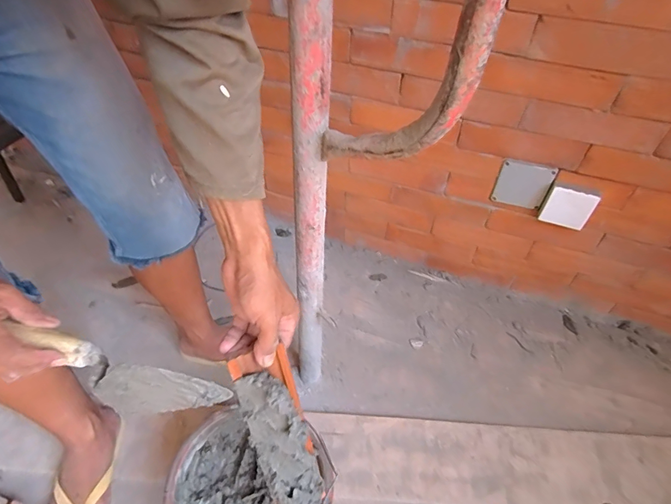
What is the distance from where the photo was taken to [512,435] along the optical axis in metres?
0.77

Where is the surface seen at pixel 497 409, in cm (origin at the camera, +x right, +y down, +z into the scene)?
(33.6, 32.7, 81.0)

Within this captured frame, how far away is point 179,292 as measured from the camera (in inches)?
29.48

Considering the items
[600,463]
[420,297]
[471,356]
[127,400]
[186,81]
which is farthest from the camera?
[420,297]

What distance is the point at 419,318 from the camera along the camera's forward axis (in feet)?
3.17

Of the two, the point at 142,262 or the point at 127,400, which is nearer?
the point at 127,400

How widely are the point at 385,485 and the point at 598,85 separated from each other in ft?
2.56

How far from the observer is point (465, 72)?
0.28 metres

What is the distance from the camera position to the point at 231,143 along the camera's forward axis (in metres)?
0.37

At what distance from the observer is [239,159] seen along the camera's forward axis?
1.226 feet

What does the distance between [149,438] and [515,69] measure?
95.8 centimetres

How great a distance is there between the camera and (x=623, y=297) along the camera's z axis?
35.87 inches

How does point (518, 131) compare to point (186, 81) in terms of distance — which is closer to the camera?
point (186, 81)

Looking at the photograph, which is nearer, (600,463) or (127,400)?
(127,400)

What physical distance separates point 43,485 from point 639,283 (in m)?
1.27

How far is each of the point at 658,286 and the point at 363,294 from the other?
0.66 metres

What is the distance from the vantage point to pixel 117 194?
55.4 cm

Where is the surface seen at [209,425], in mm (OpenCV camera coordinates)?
(-202, 279, 631)

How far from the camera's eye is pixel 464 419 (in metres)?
0.79

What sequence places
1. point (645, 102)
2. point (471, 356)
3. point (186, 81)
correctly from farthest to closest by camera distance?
point (471, 356) > point (645, 102) > point (186, 81)

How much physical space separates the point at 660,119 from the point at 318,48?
60.3 cm

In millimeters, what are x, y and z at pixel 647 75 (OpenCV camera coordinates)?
(483, -273, 619)

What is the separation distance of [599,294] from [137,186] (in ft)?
3.27
